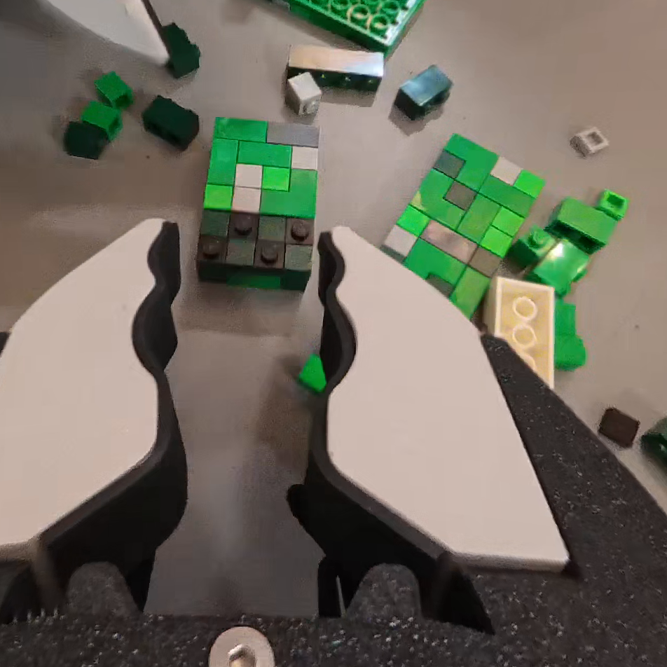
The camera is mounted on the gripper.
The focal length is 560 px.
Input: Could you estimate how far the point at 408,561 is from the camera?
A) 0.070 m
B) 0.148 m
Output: A)
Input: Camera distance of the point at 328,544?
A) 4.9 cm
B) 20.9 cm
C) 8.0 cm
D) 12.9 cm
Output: C)
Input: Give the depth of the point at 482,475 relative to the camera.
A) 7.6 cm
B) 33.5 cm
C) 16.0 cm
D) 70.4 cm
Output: A)
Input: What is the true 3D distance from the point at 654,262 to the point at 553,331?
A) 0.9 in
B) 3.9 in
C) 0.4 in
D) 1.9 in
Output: D)
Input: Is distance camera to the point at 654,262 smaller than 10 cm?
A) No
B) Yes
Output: A)
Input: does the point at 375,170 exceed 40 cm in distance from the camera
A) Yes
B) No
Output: B)
